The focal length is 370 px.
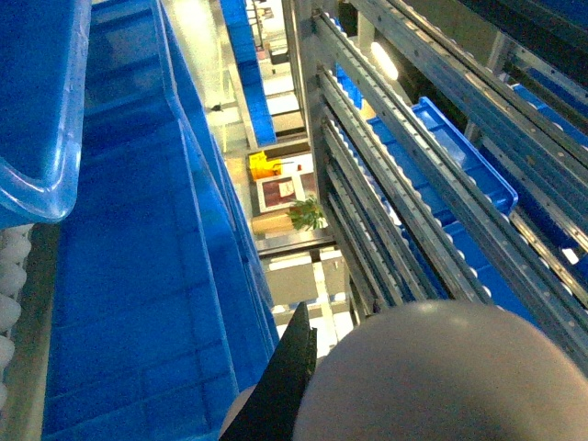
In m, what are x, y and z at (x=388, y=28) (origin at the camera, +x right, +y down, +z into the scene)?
(0.130, -0.307, 0.562)

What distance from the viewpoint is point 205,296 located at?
1.227ft

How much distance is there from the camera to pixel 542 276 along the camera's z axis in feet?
1.564

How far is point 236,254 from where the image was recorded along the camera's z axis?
29.66 inches

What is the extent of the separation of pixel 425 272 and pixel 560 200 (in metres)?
0.498

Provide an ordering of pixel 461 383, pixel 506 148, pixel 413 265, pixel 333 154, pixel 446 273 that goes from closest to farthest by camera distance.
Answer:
1. pixel 461 383
2. pixel 506 148
3. pixel 446 273
4. pixel 413 265
5. pixel 333 154

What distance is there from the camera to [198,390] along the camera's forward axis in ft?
1.061

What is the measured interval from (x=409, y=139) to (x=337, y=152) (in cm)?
55.7

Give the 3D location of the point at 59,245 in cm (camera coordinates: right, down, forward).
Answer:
(-28.6, 1.9, 43.1)

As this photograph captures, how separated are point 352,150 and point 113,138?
70.5 centimetres

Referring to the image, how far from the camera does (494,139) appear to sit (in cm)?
43.7

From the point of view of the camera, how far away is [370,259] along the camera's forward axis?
1.250 metres

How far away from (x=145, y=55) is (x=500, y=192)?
0.872 metres

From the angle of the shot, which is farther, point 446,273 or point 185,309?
point 446,273

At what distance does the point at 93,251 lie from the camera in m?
0.421

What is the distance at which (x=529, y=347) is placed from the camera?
0.201 ft

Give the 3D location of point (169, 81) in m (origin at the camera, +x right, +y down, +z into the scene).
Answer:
(-0.204, -0.227, 0.562)

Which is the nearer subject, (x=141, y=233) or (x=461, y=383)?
(x=461, y=383)

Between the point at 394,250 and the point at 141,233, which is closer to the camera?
the point at 141,233

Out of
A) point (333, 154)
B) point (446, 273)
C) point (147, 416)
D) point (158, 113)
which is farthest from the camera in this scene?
point (333, 154)

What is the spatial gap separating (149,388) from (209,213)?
440 mm

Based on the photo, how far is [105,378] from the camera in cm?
33.7

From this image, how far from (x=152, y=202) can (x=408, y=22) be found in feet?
1.416
